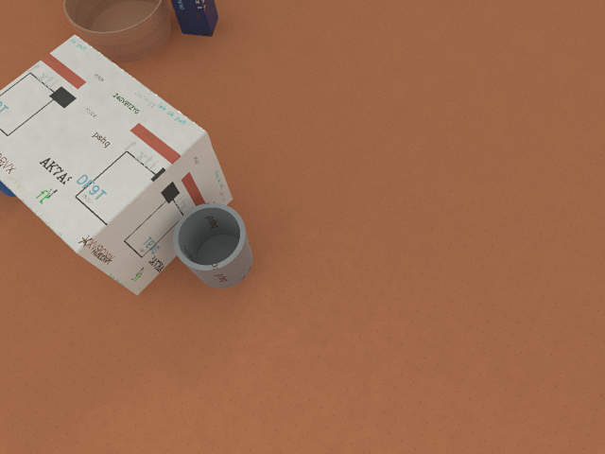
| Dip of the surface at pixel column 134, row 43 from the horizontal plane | 82 deg |
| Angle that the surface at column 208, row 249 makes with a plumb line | 90 deg |
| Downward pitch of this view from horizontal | 67 deg |
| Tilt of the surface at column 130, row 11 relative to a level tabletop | 0 deg |
